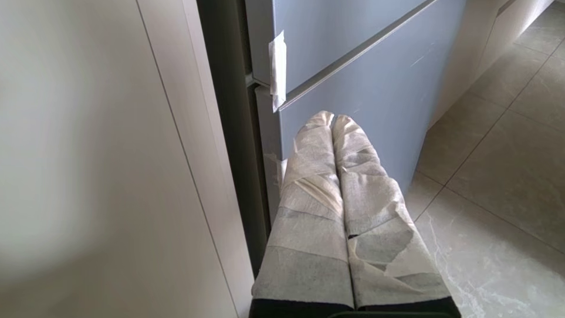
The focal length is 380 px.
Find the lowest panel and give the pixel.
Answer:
(368, 78)

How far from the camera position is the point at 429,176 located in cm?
144.2

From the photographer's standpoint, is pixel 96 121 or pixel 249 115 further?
pixel 249 115

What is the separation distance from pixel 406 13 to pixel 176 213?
0.520 metres

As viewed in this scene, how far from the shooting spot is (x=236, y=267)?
83.4 cm

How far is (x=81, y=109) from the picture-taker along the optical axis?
0.391 metres

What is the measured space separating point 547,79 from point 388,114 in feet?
4.896

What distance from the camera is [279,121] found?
0.518m

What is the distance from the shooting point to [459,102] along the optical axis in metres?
1.711

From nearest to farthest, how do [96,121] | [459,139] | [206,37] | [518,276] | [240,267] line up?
[96,121] < [206,37] < [240,267] < [518,276] < [459,139]

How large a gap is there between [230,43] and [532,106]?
1.695 metres

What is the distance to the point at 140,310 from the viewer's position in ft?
2.117

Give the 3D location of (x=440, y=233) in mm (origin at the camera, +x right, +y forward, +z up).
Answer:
(528, 1276, -250)

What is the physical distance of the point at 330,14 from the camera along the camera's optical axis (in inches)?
19.79

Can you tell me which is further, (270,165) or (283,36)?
(270,165)

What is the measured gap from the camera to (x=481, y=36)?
4.536ft

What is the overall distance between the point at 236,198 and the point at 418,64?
476 mm

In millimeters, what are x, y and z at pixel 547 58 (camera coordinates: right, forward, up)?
(1374, 1921, 519)
